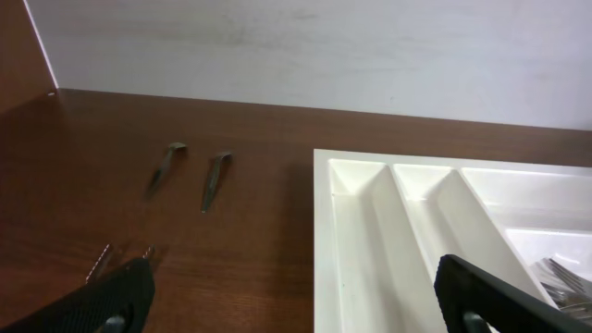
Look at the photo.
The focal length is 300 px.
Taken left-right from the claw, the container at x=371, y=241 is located 80 millimeters right.
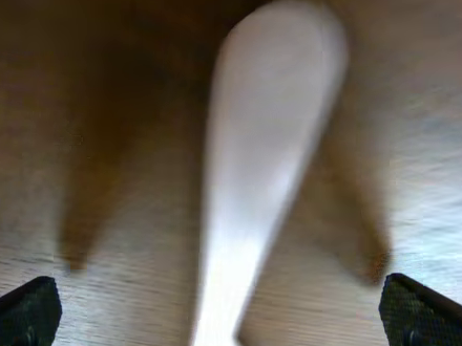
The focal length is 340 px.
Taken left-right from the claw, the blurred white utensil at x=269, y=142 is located 11 millimeters right.
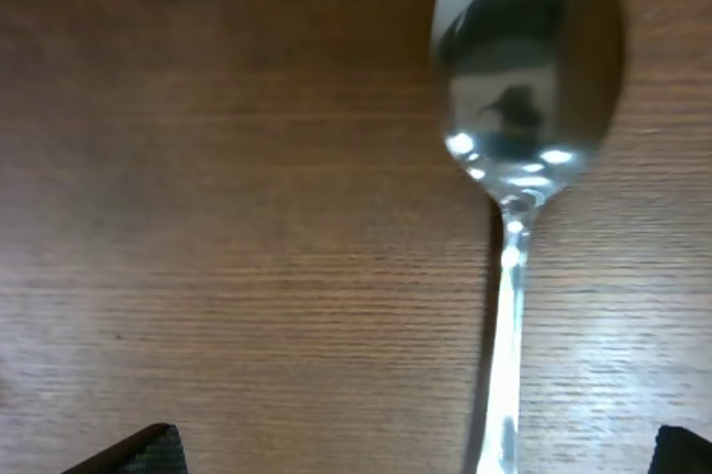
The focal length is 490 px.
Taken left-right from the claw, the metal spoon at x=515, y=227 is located 26 millimeters right.
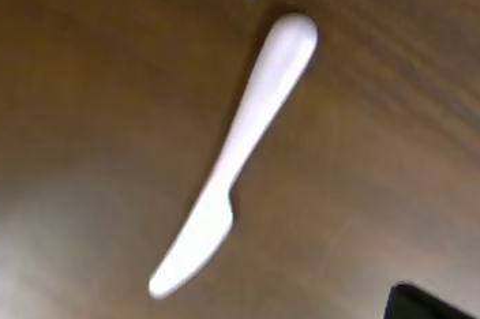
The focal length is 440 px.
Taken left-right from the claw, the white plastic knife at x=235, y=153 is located 30 millimeters right.
